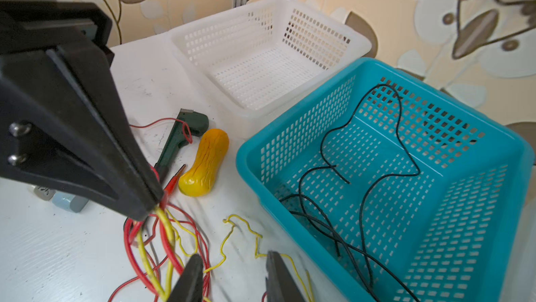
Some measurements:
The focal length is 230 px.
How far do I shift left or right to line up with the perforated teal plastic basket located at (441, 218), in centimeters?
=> 29.8cm to the right
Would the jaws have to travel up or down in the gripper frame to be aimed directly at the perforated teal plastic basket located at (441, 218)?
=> down
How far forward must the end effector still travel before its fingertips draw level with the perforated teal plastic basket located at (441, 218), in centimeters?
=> 17.5cm
